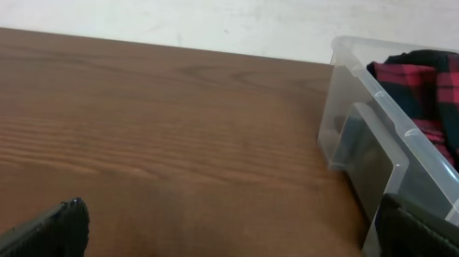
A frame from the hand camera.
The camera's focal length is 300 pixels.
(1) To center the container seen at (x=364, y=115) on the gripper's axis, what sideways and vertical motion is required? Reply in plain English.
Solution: To center the container seen at (x=364, y=115) on the tool axis, the gripper moves 13.0 centimetres to the right and 6.2 centimetres down.
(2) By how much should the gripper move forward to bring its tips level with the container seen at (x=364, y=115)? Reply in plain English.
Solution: Along where the gripper points, the separation between its tips and the container is 17.9 centimetres.
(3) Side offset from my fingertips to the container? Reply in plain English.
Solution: Relative to the jaws, the side-to-side position of the container is 13.0 centimetres to the right.
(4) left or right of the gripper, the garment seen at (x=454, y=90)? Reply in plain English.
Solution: For alignment with the garment, the direction of travel is right.
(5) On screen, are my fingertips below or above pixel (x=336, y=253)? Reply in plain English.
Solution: In the picture, the fingertips are above pixel (x=336, y=253).
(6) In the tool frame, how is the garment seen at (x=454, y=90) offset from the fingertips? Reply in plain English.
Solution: Measured from the fingertips in the end effector's frame, the garment seen at (x=454, y=90) lies 19.8 centimetres to the right, 3.1 centimetres down and 16.8 centimetres forward.
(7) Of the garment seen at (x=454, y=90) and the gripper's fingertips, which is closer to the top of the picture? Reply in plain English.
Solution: The garment seen at (x=454, y=90) is nearer the top of the picture than the gripper's fingertips.
